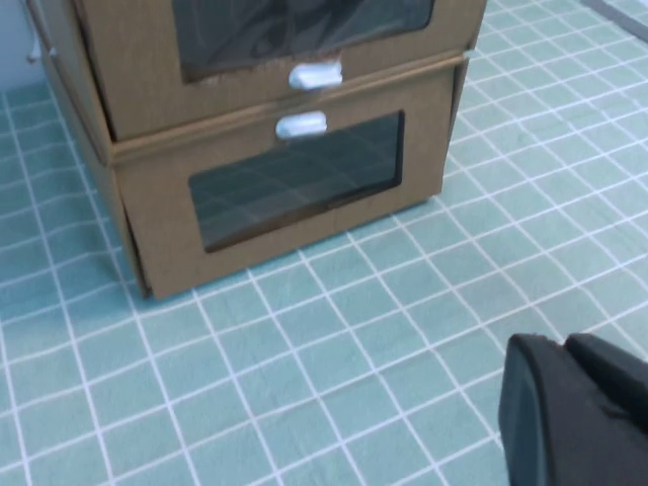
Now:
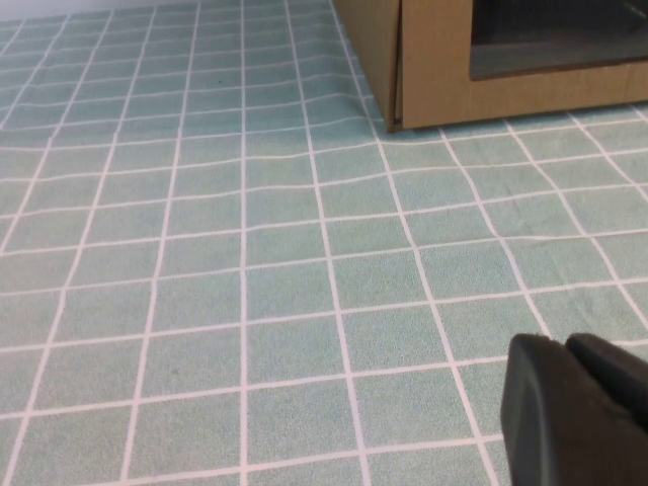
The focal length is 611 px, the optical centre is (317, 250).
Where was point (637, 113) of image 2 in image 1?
[348, 237]
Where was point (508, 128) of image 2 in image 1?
[249, 273]
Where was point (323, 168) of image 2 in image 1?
[88, 361]
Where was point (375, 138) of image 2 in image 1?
[132, 311]
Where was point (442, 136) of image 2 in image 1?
[194, 293]
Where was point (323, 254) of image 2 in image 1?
[106, 477]
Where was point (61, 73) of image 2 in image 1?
out of view
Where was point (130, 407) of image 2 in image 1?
out of view
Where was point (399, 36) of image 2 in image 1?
[135, 236]
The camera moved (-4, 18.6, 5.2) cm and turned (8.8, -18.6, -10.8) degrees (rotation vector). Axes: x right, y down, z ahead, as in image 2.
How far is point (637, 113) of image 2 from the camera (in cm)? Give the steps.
Same point in image 1: (348, 237)
Lens distortion: small
Without the rotation = (348, 237) rotated by (-8.8, 18.6, 10.8) degrees = (551, 361)
Disparity in y = 361 - 113 = 248 px
Pixels from centre = 361 - 250 = 111 px
Depth = (focal length · move down - pixels from centre · move ahead) / disparity = (611 · 18.6 - 111 · 5.2) / 248 = (11364.6 - 577.2) / 248 = 10787.4 / 248 = 43.5 cm
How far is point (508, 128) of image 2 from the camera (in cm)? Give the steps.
Same point in image 1: (249, 273)
Lens distortion: small
Without the rotation = (249, 273) rotated by (-8.8, 18.6, 10.8) degrees = (437, 375)
Disparity in y = 375 - 128 = 247 px
Pixels from centre = 375 - 250 = 125 px
Depth = (focal length · move down - pixels from centre · move ahead) / disparity = (611 · 18.6 - 125 · 5.2) / 247 = (11364.6 - 650) / 247 = 10714.6 / 247 = 43.4 cm
